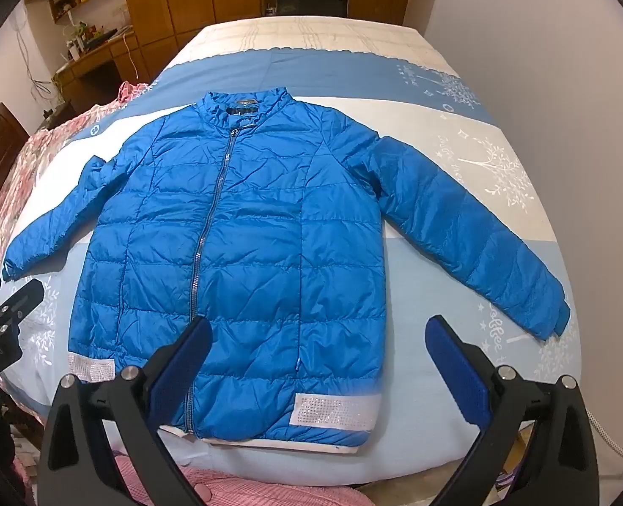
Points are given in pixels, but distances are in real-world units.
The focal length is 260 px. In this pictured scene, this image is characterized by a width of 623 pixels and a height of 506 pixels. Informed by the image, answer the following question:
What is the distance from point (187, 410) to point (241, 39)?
101.0 centimetres

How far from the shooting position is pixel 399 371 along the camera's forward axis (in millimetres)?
277

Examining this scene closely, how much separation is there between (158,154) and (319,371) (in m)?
0.442

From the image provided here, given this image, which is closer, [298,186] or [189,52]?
[298,186]

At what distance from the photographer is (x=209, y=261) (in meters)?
0.301

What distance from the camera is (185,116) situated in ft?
1.378

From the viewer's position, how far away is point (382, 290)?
29.3 centimetres

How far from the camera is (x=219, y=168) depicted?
1.256 ft

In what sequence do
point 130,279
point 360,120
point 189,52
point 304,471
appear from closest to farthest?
point 304,471, point 130,279, point 360,120, point 189,52

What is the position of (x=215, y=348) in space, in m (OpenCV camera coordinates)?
(-0.107, 0.106, 0.263)

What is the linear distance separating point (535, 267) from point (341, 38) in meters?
0.876

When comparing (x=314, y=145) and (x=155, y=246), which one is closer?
(x=155, y=246)

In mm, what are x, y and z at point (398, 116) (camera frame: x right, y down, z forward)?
(179, -284, 464)

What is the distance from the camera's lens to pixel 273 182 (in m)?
0.370

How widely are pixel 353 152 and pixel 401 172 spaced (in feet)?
0.280

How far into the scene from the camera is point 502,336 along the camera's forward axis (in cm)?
29.2

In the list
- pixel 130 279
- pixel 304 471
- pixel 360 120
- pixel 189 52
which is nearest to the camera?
pixel 304 471

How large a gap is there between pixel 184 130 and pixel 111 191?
0.176 metres

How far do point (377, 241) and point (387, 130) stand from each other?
25.4cm

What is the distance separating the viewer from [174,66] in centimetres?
58.1

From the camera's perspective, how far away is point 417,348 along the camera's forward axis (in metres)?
0.288

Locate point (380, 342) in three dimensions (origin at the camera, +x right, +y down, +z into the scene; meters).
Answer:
(0.073, 0.096, 0.260)
